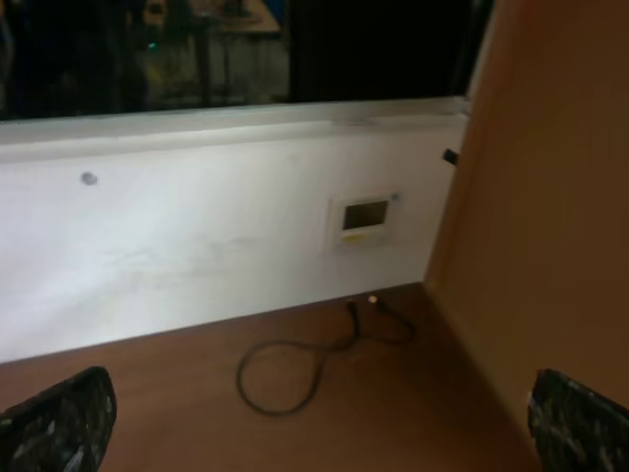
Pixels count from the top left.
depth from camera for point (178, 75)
57.6 cm
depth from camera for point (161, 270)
69.0 cm
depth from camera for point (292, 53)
60.8 cm
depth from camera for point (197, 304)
76.7 cm
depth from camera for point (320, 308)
85.7 cm
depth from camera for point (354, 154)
66.4 cm
